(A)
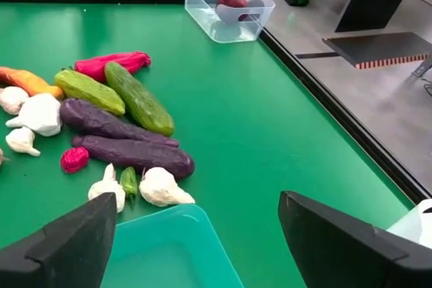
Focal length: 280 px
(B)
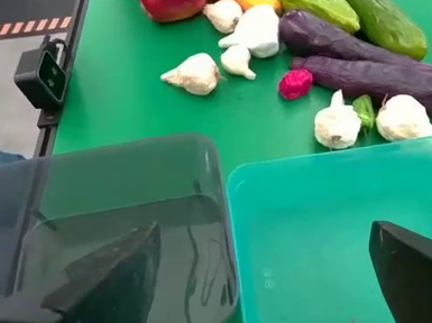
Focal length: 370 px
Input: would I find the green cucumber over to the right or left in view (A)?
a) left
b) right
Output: a)
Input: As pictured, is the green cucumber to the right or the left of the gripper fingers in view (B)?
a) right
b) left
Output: a)
